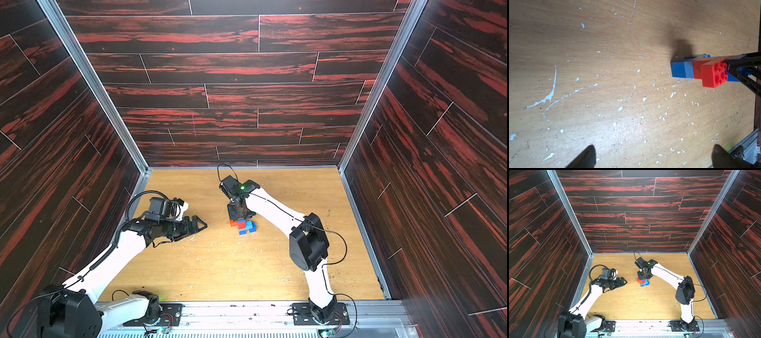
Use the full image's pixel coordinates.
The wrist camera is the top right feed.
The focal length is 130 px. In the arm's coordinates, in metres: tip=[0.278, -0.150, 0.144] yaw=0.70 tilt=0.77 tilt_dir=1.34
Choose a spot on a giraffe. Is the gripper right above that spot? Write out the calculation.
Giraffe: pixel (701, 72)
Spot straight below the gripper: (596, 109)
Error right in the picture ≈ 0.134 m
Error up in the picture ≈ 0.053 m
Picture right, in the arm's axes = (cos(yaw), sin(yaw)) = (cos(0.70), sin(0.70)) = (0.765, 0.644)
Picture up, in the arm's axes = (-sin(yaw), cos(yaw)) = (-0.644, 0.765)
Move = error right × picture right + error up × picture up = 0.134 × (0.765, 0.644) + 0.053 × (-0.644, 0.765) = (0.068, 0.127) m
Goal = tip + move = (0.278, -0.150) + (0.068, 0.127) = (0.346, -0.023) m
Distance to move = √(0.068² + 0.127²) = 0.144 m
Lined up (within 0.02 m)? 0.144 ≥ 0.02, so no
